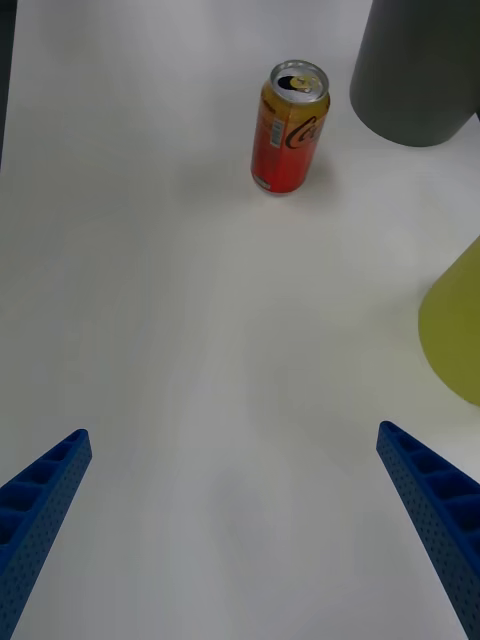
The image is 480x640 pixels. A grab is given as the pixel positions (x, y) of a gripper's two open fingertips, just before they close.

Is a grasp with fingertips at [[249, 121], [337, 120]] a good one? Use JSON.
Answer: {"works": true}

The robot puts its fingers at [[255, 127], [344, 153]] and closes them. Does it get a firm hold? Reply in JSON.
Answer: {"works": false, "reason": "slips"}

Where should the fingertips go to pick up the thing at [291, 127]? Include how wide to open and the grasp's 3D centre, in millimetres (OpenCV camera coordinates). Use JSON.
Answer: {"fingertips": [[249, 98], [335, 123]], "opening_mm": 86, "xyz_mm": [54, -203, 373]}

